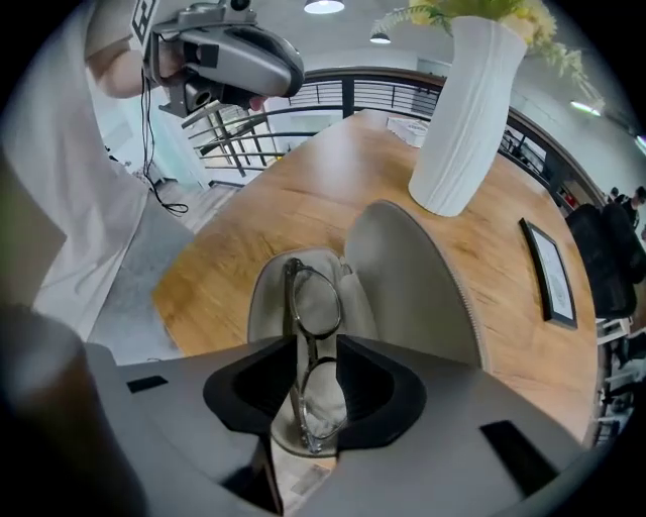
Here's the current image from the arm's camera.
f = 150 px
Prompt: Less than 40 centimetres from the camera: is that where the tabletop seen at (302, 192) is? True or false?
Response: true

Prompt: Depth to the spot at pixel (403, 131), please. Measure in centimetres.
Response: 32 centimetres from the camera.

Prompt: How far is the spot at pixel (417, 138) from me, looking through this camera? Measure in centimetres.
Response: It's about 29 centimetres away.

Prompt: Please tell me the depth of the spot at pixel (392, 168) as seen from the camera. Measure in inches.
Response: I'd estimate 10 inches.

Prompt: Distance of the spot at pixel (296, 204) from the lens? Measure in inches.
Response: 9 inches or so.

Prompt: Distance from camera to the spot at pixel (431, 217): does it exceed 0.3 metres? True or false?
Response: false

